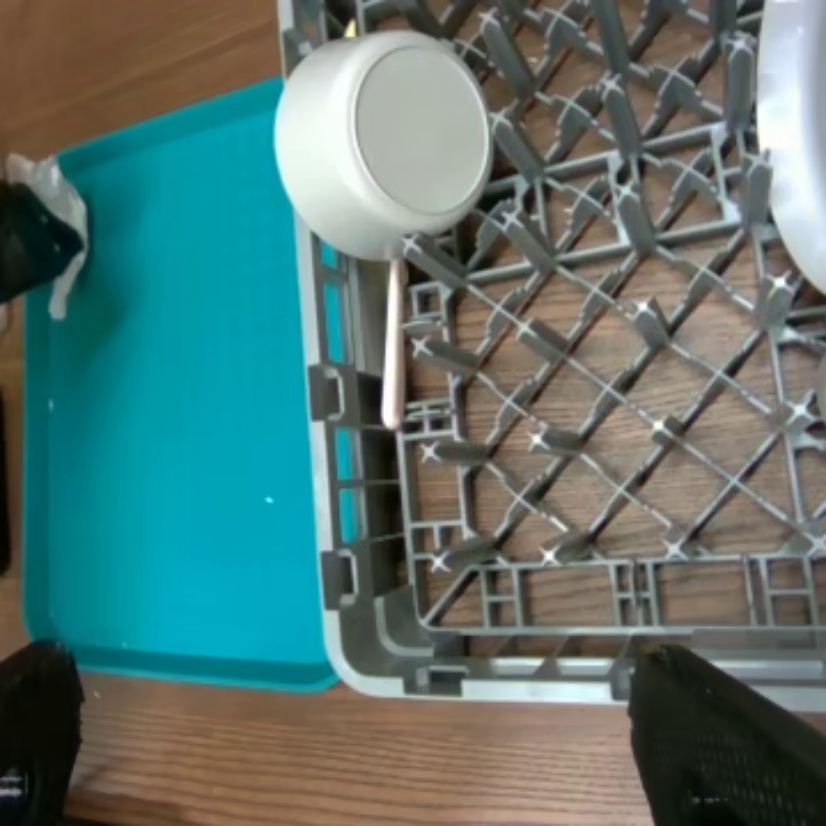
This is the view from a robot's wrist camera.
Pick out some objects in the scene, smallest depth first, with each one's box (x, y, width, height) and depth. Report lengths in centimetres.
- white cup: [275, 32, 216, 227]; 35.6 cm
- white plastic utensil: [381, 259, 25, 170]; 43.3 cm
- teal tray: [23, 78, 312, 613]; 54.7 cm

